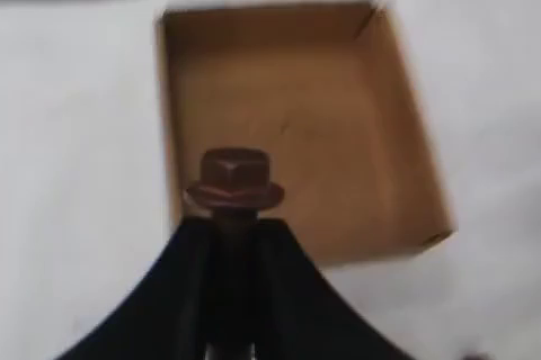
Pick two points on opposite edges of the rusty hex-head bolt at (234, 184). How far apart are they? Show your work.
Physical size ~ 1.2 cm
Edge pixels: (234, 209), (236, 148)
Size in pixels = sqrt((236 - 234)**2 + (209 - 148)**2) = 61 px
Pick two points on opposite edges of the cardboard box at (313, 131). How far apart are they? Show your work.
Physical size ~ 15.1 cm
Edge pixels: (169, 144), (422, 123)
Size in pixels = sqrt((422 - 169)**2 + (144 - 123)**2) = 254 px
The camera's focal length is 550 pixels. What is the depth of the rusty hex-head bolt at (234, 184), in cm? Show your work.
Depth = focal length * physical size / size in pixels = 550 * 1.2 / 61 = 10.8 cm
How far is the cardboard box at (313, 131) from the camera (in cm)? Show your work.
Depth = focal length * physical size / size in pixels = 550 * 15.1 / 254 = 32.7 cm
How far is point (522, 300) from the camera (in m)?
0.31
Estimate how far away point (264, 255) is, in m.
0.10
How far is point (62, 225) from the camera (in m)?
0.30
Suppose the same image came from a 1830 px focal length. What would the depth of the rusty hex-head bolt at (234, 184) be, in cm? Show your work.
Depth = focal length * physical size / size in pixels = 1830 * 1.2 / 61 = 36.0 cm
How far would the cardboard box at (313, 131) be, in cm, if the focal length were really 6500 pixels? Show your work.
Depth = focal length * physical size / size in pixels = 6500 * 15.1 / 254 = 386.4 cm
